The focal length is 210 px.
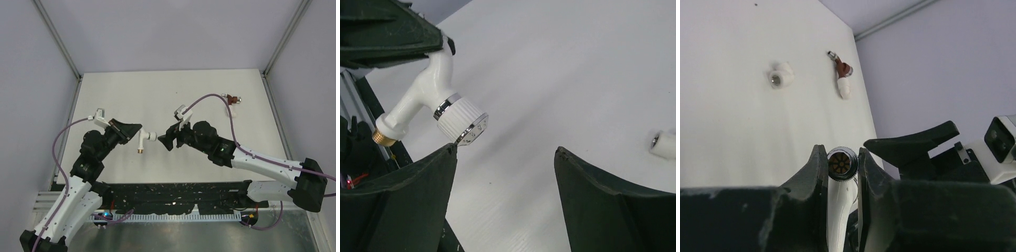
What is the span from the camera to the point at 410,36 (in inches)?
5.88

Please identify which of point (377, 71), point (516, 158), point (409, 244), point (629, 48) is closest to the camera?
point (409, 244)

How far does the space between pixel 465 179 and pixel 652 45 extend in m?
0.446

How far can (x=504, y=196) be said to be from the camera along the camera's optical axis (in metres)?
0.344

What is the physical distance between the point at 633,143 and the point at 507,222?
0.242m

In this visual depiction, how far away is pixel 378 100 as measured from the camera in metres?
0.503

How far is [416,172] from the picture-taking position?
93 mm

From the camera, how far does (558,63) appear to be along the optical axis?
0.436m

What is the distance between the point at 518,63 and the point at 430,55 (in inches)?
12.52

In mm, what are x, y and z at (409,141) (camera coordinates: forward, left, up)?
(429, 204, -32)

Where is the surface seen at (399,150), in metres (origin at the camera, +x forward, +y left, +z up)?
(0.433, 0.229, -0.052)

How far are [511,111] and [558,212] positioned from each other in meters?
0.200

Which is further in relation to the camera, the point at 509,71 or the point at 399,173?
the point at 509,71

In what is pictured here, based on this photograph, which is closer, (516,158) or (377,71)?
(516,158)

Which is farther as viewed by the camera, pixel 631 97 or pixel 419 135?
pixel 419 135

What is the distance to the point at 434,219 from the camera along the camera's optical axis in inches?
4.31

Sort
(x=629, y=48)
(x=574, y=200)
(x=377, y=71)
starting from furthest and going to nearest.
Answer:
(x=377, y=71) > (x=629, y=48) > (x=574, y=200)

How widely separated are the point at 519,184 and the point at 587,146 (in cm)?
13.1

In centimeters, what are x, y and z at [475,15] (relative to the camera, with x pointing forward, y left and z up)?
(55.8, 9.0, 29.9)

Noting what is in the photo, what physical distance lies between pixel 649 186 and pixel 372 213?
1.177 ft

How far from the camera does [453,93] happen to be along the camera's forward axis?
0.166m

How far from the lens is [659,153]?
30.5 centimetres

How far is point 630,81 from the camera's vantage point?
0.386 metres
